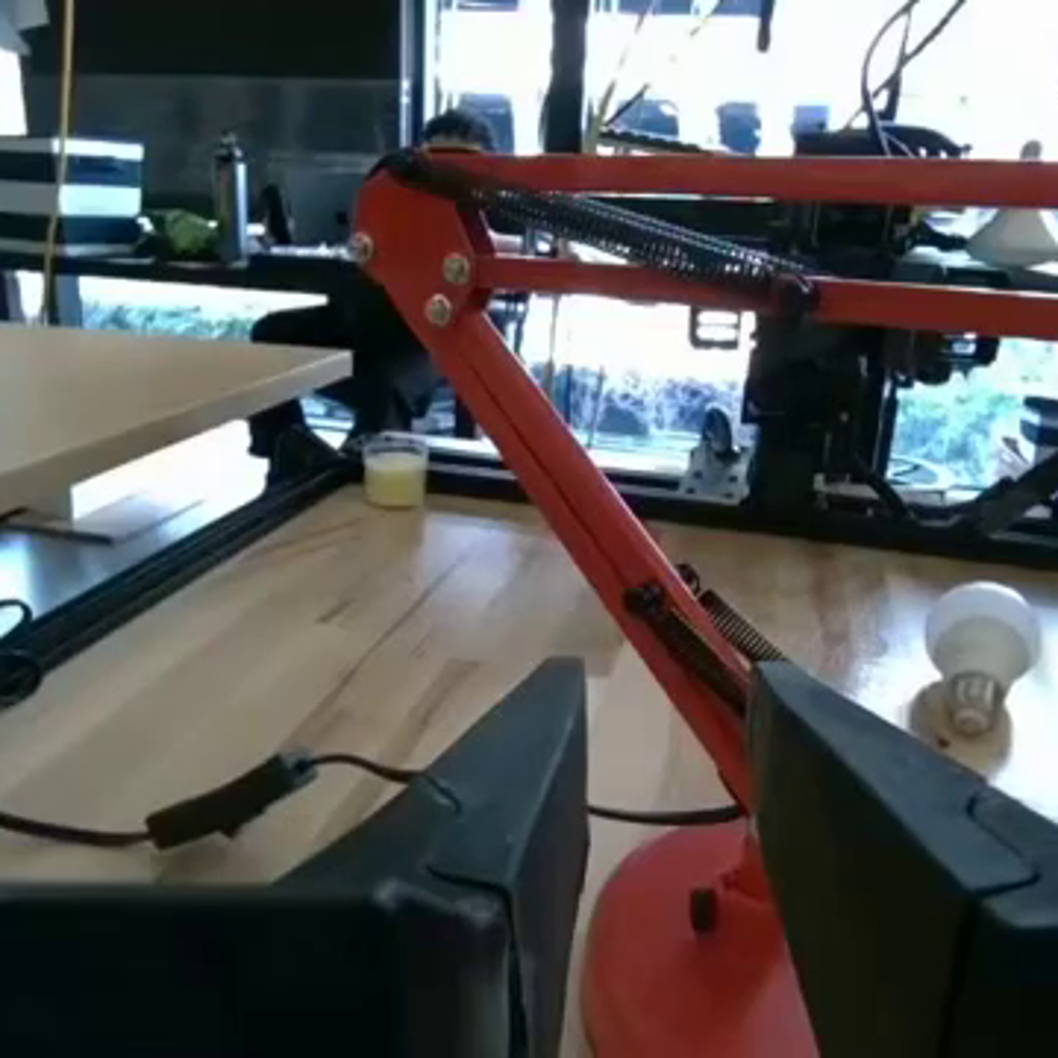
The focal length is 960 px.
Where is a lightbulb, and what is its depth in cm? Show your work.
Position in the image: (983, 627)
Endpoints: (970, 586), (1001, 708)
Size in pixels = sqrt((1001 - 970)**2 + (708 - 586)**2) = 126 px
Physical size ~ 6.4 cm
Distance = focal length * physical size / size in pixels = 960 * 6.4 / 126 = 48.8 cm
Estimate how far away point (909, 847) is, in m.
0.06
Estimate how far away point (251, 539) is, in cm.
66.4
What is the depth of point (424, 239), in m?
0.22
